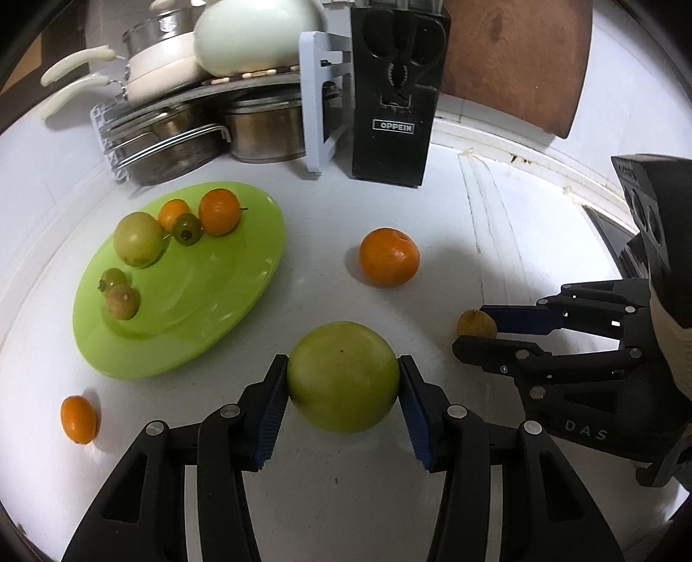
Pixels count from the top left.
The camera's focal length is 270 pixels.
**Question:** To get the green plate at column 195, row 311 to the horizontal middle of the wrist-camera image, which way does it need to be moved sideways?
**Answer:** right

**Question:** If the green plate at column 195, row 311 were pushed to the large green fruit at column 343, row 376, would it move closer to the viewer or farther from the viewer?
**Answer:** closer

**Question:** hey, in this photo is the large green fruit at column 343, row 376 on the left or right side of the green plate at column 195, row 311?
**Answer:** right

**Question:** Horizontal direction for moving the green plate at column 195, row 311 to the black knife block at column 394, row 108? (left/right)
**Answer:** right

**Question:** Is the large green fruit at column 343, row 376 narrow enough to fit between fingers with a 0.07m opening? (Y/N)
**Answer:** Y

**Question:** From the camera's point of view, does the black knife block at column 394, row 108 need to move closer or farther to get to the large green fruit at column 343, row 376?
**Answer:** closer

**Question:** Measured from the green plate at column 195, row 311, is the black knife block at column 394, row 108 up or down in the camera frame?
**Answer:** up

